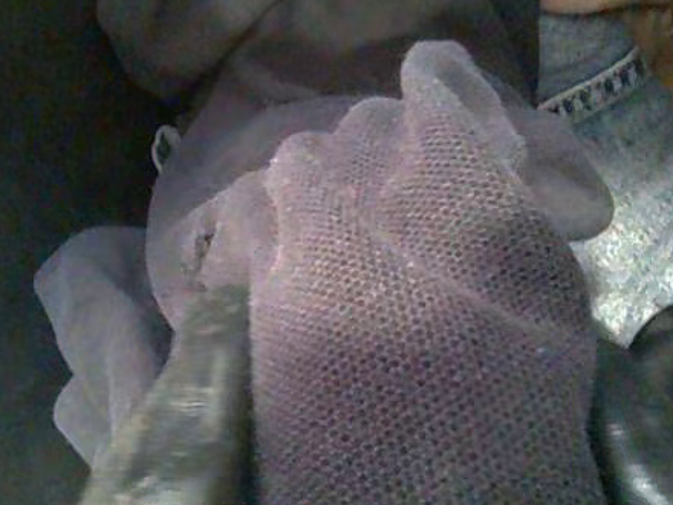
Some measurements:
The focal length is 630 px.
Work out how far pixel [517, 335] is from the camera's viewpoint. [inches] approximately 2.5 inches
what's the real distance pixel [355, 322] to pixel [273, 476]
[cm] approximately 1.8 centimetres
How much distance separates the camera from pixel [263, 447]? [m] approximately 0.063 metres
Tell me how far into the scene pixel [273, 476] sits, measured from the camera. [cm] approximately 6.3 centimetres
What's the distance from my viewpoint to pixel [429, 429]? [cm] approximately 6.0 centimetres
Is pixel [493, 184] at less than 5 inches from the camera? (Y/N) Y
